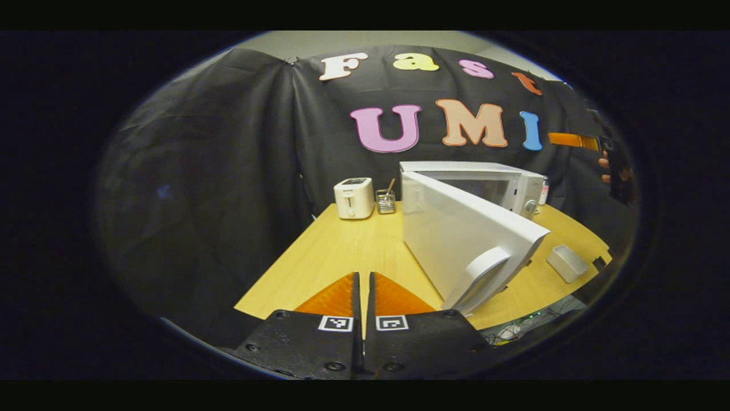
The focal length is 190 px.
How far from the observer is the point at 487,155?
0.690 metres

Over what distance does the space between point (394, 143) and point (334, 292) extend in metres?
0.798

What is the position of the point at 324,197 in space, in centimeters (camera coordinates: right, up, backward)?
(-22.1, 8.1, -93.6)

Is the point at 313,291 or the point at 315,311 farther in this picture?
the point at 313,291

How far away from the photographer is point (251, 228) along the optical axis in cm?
64.2

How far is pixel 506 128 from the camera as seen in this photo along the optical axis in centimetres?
59.5

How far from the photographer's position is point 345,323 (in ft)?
0.218

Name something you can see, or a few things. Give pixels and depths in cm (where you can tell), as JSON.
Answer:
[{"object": "wooden table", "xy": [343, 251], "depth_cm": 50.3}, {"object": "small white box", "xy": [566, 262]}, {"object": "white toaster", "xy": [353, 197], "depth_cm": 67.7}, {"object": "white microwave", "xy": [490, 174], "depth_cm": 37.0}]

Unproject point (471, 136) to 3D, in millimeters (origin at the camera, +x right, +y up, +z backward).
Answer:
(477, 384, -661)

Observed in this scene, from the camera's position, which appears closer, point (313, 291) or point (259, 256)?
point (313, 291)

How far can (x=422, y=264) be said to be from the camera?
377 millimetres

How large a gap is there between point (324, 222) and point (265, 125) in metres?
0.557

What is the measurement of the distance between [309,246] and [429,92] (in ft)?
2.913

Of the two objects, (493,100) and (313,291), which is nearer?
(313,291)

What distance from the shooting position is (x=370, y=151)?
80.1cm

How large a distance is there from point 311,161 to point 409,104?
1.877 ft

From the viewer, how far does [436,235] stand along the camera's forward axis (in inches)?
11.36

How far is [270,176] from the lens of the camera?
28.19 inches
